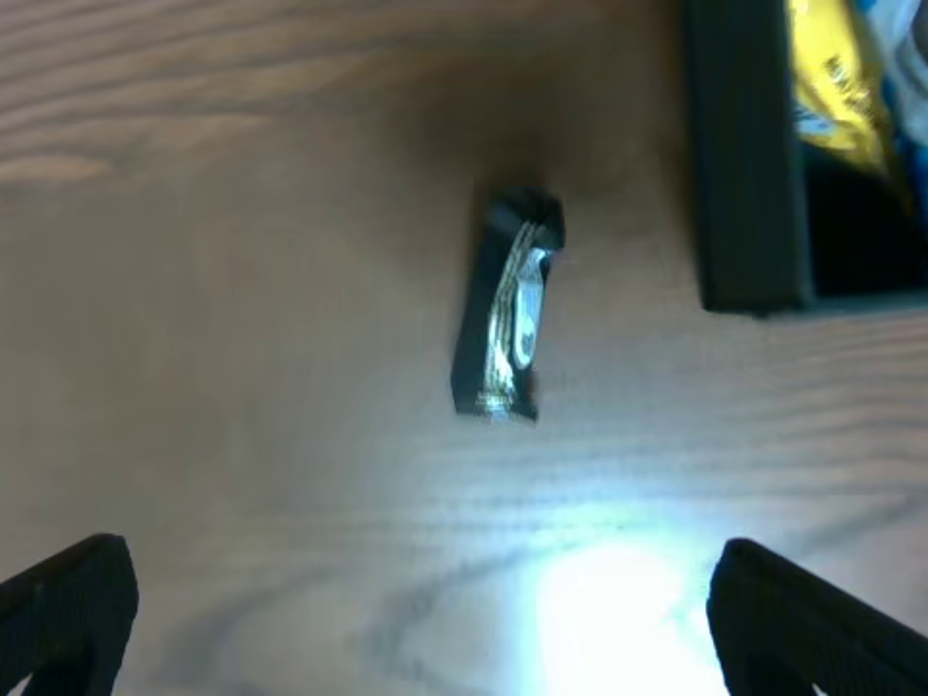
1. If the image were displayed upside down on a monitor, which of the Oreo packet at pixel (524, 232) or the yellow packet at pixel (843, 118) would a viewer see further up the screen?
the Oreo packet
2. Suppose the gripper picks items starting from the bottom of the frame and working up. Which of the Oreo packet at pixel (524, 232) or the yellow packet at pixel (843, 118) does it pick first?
the Oreo packet
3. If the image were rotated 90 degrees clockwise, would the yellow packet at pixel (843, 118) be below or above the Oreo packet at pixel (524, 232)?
below
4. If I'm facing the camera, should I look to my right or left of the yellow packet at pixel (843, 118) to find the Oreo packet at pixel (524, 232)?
right
